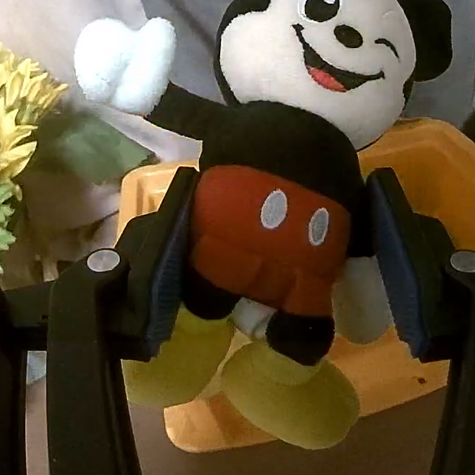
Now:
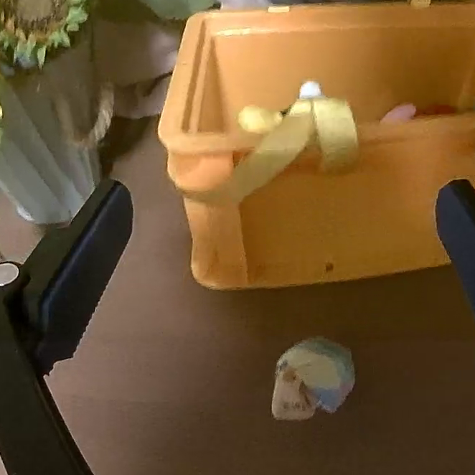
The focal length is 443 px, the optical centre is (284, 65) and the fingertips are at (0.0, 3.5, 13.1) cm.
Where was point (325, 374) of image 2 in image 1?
out of view
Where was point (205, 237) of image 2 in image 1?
[177, 406]
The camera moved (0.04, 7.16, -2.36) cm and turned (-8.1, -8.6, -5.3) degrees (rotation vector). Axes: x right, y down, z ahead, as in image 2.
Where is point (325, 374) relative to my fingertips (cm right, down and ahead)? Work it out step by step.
In image 1: out of view, so can't triangulate
Estimated depth ≈ 19.9 cm
Right of the camera ≈ 2.3 cm
Down from the camera ≈ 17.0 cm
Offset = (right, down, depth) − fingertips = (2.3, 17.0, 19.9) − (0.0, 3.5, 13.1) = (2.3, 13.5, 6.8) cm
Between the fingers? no
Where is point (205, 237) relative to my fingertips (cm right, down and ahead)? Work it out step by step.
In image 1: (177, 406)
Lens distortion: too large to triangulate
Estimated depth ≈ 29.5 cm
Right of the camera ≈ -5.6 cm
Down from the camera ≈ 12.3 cm
Offset = (right, down, depth) − fingertips = (-5.6, 12.3, 29.5) − (0.0, 3.5, 13.1) = (-5.6, 8.8, 16.4) cm
Between the fingers? no
